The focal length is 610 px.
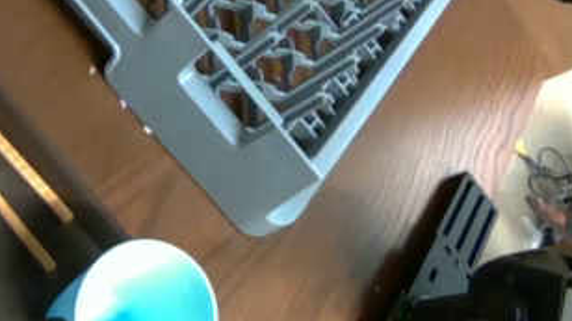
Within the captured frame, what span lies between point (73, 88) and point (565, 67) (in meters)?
0.754

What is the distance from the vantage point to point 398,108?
0.626 meters

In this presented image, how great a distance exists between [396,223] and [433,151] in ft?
0.367

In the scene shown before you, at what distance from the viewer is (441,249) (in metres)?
0.563

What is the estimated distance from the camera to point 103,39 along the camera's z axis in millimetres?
399

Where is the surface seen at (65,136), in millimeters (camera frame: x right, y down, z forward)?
(-145, -16, 393)

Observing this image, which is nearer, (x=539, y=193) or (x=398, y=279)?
(x=398, y=279)

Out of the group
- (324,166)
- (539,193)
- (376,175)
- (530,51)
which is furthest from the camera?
(539,193)

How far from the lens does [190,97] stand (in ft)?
1.287

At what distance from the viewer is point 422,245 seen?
1.905 ft

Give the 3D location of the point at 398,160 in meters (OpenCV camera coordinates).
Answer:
(0.110, 0.000, 0.599)

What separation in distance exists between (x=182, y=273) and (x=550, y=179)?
2.529m

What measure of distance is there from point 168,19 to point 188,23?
0.014 m

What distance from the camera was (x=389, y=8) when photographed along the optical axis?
546 millimetres

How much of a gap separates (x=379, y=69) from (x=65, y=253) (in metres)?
0.339

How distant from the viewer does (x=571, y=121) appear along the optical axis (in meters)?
2.828

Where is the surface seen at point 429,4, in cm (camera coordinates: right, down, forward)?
(16.1, -17.5, 67.3)

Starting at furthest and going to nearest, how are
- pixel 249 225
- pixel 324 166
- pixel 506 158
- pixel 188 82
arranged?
pixel 506 158
pixel 324 166
pixel 249 225
pixel 188 82

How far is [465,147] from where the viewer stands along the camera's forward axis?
68.0 cm

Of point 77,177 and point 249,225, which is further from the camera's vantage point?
point 249,225

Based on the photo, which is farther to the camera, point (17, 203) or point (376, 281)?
point (376, 281)

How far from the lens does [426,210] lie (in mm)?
602

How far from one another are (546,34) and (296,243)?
598 mm
